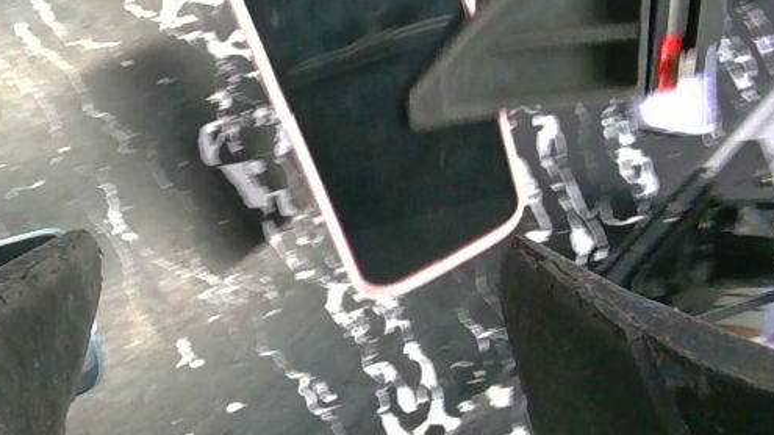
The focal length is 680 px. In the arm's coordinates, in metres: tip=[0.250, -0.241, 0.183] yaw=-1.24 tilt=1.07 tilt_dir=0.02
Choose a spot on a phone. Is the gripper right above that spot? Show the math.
Phone: at (363, 66)
Going straight down, the gripper lands at: (117, 243)
Offset right in the picture ~ 0.050 m
Offset up in the picture ~ 0.058 m
Picture right, in the arm's axes = (cos(yaw), sin(yaw)) = (cos(-1.24), sin(-1.24)) = (0.325, -0.946)
Picture up, in the arm's axes = (-sin(yaw), cos(yaw)) = (0.946, 0.325)
Move = offset right * picture right + offset up * picture up = 0.050 * (0.325, -0.946) + 0.058 * (0.946, 0.325) = (0.071, -0.028) m
Target = tip + move = (0.250, -0.241) + (0.071, -0.028) = (0.321, -0.269) m
Distance to move = sqrt(0.071**2 + (-0.028)**2) = 0.076 m
Lined up (within 0.02 m)? 0.076 >= 0.02, so no
